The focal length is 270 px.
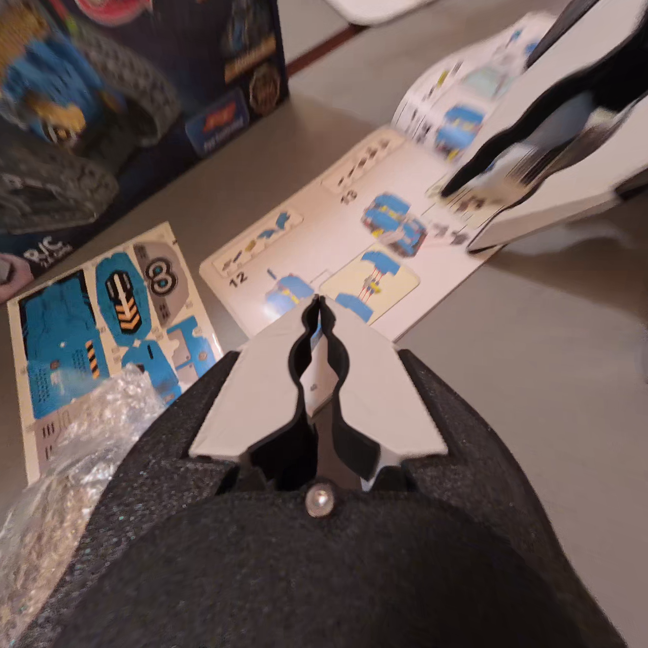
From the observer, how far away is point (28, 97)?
0.454 feet

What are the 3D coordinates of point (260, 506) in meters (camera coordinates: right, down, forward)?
(-0.012, 0.034, 0.051)

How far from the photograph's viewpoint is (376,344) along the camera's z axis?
0.323 ft

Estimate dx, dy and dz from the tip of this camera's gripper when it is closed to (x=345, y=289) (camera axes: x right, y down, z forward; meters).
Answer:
(0.013, -0.008, 0.019)

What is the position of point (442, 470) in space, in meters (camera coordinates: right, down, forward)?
(0.026, 0.033, 0.060)

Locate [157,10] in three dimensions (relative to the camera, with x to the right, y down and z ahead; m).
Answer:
(-0.090, -0.170, 0.147)

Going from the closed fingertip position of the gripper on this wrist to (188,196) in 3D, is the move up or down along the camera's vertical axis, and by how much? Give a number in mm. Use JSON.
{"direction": "up", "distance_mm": 87}

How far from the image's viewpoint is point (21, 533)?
0.364ft

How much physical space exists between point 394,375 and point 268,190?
18.4 centimetres

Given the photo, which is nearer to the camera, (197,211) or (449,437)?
(449,437)

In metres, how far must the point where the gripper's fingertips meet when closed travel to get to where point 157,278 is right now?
0.128

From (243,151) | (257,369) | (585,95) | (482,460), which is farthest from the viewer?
(243,151)

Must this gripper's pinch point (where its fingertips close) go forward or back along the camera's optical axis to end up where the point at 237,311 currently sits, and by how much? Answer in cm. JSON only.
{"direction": "forward", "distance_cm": 2.6}

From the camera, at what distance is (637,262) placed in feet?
0.527

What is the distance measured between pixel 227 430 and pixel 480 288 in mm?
162

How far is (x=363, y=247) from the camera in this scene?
178mm

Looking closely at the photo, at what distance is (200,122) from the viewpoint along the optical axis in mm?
204

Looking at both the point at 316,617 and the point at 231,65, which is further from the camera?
the point at 231,65

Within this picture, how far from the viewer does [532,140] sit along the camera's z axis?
163 mm

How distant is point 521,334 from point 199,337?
0.636 feet

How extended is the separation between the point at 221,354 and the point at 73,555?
101 mm

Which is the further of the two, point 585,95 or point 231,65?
point 231,65

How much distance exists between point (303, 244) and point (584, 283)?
0.172m

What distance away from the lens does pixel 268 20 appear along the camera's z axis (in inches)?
7.34

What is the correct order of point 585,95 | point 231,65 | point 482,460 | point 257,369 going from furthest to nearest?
point 231,65 → point 585,95 → point 257,369 → point 482,460

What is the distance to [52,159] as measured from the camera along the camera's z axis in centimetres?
16.2

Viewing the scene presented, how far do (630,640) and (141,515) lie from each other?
195 millimetres
